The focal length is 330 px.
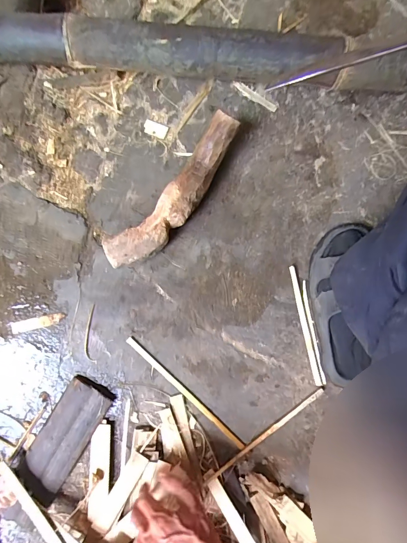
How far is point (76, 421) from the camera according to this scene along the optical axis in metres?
0.514

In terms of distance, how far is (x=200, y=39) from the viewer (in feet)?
1.631

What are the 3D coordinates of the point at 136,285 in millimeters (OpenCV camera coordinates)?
(-112, 24, 544)

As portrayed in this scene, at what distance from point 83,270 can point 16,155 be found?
23.2 cm

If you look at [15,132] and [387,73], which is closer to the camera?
[387,73]

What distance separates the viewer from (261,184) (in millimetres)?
549

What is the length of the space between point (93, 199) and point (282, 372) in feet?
1.410

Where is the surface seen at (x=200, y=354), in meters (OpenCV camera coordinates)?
(-0.006, 0.136, 0.537)

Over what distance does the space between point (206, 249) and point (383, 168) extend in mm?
331

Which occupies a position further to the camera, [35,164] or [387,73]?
[35,164]

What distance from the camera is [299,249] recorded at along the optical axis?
545 millimetres

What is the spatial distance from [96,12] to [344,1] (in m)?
0.438

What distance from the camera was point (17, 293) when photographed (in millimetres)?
537

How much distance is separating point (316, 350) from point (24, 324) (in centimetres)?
47.9

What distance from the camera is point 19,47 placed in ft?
1.644

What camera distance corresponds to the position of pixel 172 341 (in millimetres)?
535

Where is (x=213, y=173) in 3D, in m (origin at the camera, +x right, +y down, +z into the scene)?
(0.016, -0.155, 0.514)

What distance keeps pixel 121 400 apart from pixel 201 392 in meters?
0.130

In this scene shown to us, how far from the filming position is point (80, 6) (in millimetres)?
595

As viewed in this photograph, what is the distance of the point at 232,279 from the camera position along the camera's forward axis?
54.4cm
